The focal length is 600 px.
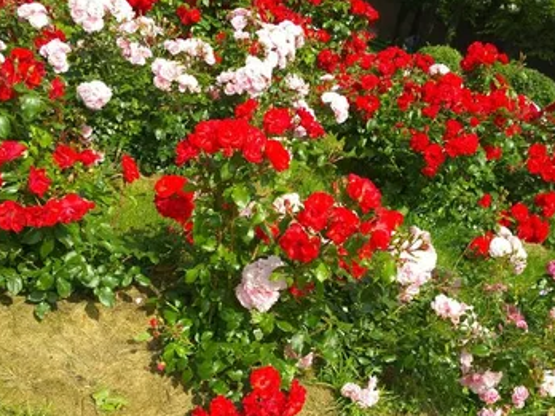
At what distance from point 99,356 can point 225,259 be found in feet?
2.46

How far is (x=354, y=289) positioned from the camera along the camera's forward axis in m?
2.69

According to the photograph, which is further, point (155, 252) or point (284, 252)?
point (155, 252)

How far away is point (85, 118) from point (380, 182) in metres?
2.60

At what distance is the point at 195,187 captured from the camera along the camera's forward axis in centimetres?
241

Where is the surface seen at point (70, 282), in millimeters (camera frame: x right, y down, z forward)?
(-917, 336, 2748)

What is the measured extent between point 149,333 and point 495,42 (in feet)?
102

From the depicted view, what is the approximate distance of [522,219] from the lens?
4490mm

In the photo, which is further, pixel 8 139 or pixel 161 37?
pixel 161 37

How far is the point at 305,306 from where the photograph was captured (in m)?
2.53

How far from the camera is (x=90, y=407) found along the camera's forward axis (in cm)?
241

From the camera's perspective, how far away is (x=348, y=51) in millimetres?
5803

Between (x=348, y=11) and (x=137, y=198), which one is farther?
(x=348, y=11)

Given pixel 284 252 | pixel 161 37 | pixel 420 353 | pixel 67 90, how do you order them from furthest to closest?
pixel 161 37 > pixel 67 90 > pixel 420 353 > pixel 284 252

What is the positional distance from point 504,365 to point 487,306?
0.42m

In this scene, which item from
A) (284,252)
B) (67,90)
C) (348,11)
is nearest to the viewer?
(284,252)

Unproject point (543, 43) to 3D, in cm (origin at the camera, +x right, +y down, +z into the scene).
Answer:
(1146, -709, 2556)

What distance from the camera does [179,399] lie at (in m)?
2.55

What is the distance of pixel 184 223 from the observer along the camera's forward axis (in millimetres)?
2639

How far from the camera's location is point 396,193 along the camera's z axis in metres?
5.15

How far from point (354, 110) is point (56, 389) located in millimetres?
3421

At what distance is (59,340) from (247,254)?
36.1 inches

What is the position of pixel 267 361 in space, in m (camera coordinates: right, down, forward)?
(-0.04, 0.63, 2.47)
